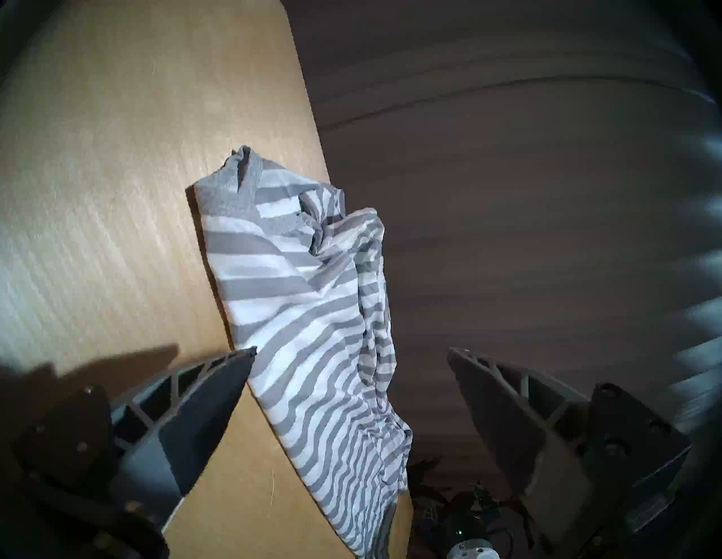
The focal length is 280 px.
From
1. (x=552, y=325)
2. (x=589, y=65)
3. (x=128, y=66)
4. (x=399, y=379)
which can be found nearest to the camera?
(x=128, y=66)

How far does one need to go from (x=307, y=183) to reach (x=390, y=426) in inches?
17.64

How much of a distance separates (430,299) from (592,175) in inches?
25.71

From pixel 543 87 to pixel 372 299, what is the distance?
0.813 m

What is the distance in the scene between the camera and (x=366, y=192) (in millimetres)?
909

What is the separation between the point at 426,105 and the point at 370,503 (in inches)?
37.39

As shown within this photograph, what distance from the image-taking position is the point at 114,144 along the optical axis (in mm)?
113

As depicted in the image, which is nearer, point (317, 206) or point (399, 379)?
point (317, 206)

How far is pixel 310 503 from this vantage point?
245 millimetres

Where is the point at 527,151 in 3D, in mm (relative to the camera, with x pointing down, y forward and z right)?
(-370, 734, 498)

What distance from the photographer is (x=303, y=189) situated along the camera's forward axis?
0.288 m

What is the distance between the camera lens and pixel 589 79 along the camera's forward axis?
595mm

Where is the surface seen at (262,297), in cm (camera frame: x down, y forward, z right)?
(1.4, 18.5, -6.4)

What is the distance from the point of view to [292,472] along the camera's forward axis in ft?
0.742

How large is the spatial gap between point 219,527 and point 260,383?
101 millimetres

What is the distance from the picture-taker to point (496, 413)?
7.6cm

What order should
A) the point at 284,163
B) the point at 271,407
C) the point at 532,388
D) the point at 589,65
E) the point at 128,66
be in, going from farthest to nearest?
the point at 589,65
the point at 284,163
the point at 271,407
the point at 128,66
the point at 532,388

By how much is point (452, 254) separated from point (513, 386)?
891 mm

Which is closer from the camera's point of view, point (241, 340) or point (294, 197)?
point (241, 340)

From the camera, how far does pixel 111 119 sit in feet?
0.361

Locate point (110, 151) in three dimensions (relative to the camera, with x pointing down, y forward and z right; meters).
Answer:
(-0.062, 0.111, -0.122)

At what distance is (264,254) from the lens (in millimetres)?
182
